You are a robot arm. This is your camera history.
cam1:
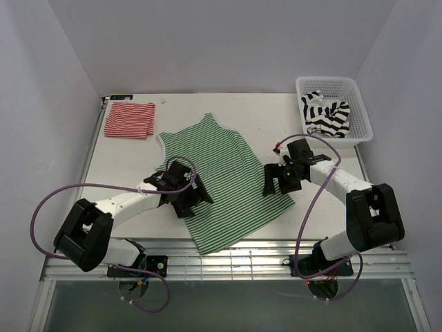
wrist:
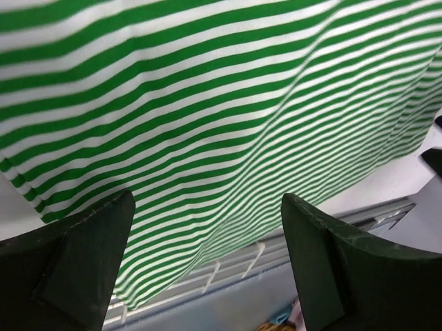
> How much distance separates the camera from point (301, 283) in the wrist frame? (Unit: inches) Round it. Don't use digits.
Five inches.
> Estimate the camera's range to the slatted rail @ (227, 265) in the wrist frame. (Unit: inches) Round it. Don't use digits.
Thirteen inches.
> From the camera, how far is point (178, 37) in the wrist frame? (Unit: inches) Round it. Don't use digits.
Four inches.
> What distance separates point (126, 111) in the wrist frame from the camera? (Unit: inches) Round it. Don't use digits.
Five inches.
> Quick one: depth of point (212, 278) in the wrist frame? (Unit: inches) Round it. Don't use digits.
Thirteen inches.
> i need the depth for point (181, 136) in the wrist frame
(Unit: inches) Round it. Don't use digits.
Six inches.
